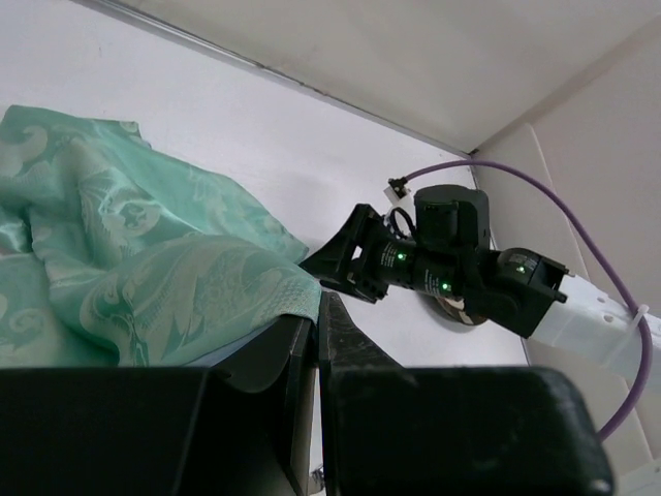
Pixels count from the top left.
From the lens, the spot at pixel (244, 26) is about 24.4 inches away.
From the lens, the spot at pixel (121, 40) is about 20.8 inches away.
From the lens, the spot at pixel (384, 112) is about 33.6 inches away.
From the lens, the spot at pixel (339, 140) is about 28.5 inches away.
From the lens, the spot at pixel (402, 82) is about 30.8 inches away.
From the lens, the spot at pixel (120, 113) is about 19.3 inches away.
